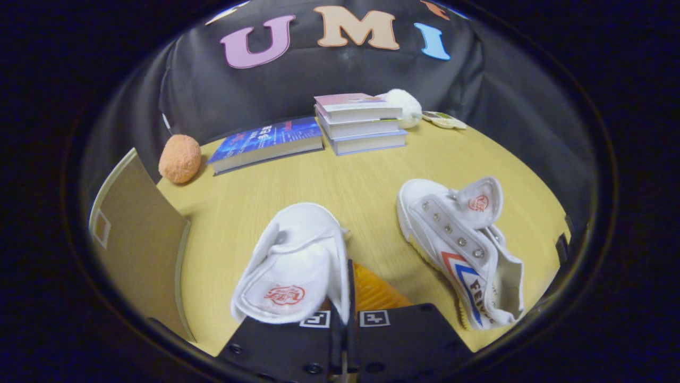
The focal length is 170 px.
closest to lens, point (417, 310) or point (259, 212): Point (417, 310)
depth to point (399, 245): 17.9 centimeters
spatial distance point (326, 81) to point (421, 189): 64.1 centimeters
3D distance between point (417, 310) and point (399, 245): 12.1 centimeters
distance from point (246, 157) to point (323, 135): 19.7 centimeters
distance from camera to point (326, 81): 54.0 centimeters
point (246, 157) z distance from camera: 32.2 centimeters
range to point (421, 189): 18.9 centimeters
